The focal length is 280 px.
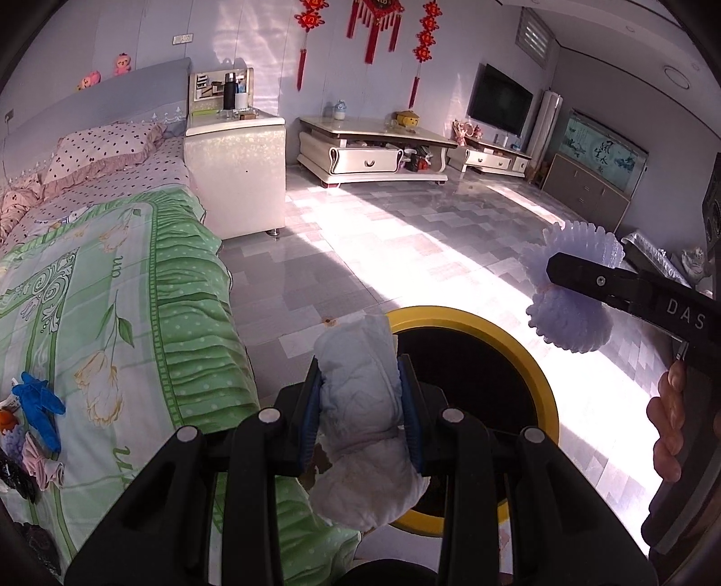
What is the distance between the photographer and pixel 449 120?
9.224 ft

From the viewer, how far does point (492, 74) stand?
2507 mm

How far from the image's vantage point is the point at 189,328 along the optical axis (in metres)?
0.300

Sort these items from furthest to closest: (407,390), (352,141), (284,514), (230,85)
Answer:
(352,141) → (230,85) → (284,514) → (407,390)

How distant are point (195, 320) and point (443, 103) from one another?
11.159 ft

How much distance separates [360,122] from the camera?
207.6cm

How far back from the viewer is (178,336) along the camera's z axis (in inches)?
11.21

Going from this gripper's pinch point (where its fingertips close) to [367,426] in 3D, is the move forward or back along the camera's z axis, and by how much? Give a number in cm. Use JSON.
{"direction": "back", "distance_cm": 4.2}

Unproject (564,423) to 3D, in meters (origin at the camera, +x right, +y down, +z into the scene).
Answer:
(0.804, 0.520, 0.786)

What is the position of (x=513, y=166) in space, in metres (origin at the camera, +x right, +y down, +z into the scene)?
(2.393, -1.987, 3.565)

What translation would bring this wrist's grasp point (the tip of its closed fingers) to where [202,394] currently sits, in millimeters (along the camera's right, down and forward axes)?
(-170, 73, 114)

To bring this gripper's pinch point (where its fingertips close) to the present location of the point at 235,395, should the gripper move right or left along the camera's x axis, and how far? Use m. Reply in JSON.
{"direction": "left", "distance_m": 0.138}

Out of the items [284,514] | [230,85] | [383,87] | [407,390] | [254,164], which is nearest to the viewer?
[407,390]

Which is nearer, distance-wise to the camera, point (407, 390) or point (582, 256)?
point (407, 390)

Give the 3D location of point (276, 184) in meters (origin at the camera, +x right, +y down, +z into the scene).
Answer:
(-0.397, -0.501, 1.175)

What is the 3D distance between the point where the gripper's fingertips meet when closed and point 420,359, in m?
0.254

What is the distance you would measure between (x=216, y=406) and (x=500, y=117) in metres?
4.513

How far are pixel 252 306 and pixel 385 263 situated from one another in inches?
25.89

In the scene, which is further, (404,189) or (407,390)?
(404,189)

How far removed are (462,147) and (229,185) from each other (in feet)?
9.610

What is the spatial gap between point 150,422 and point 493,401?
42.2cm

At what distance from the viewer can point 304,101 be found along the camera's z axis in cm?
191.2

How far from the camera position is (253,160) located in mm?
1041

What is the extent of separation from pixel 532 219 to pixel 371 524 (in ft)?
9.963

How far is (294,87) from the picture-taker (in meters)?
1.781

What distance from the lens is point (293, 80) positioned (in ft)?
5.668

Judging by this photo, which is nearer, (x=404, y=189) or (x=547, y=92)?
(x=404, y=189)
